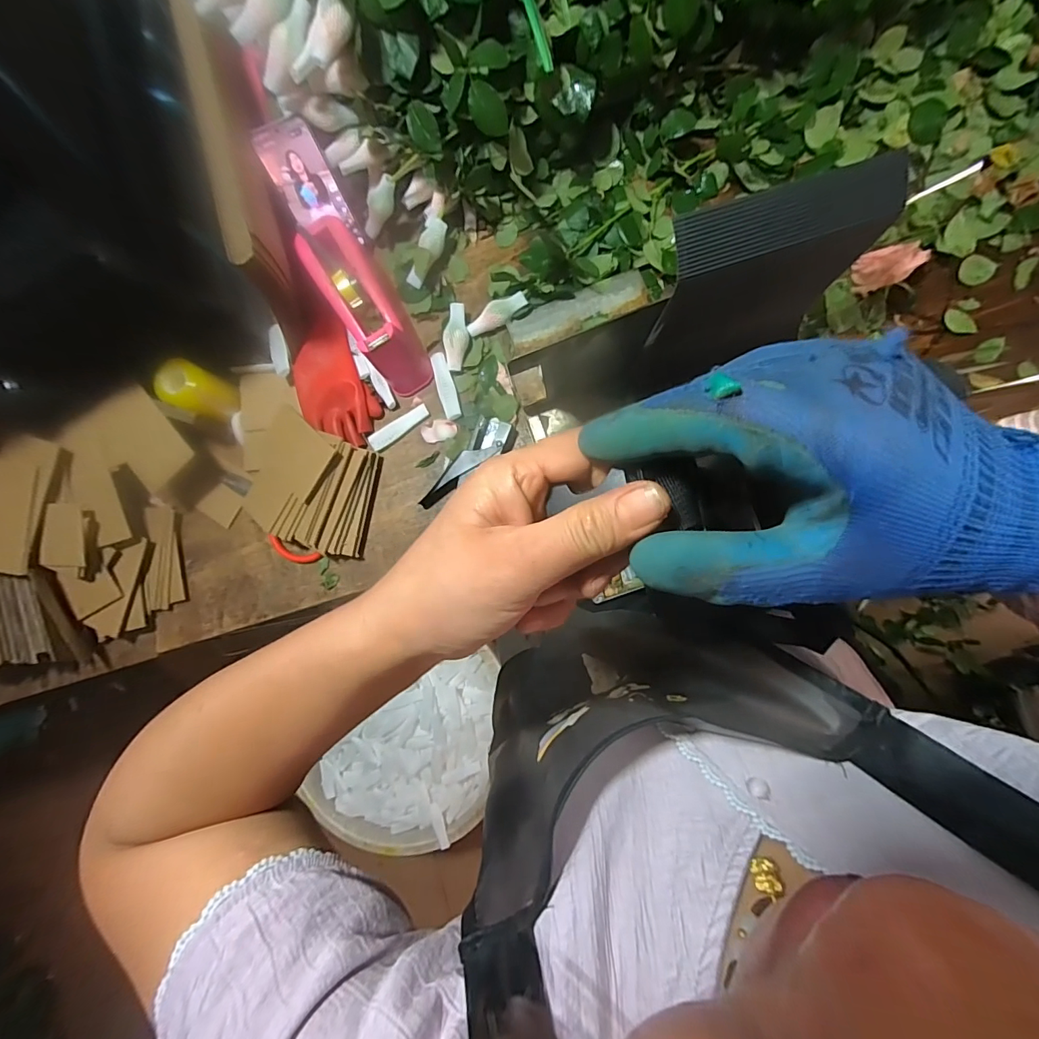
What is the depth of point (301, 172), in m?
0.562
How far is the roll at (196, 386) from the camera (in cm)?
59.3
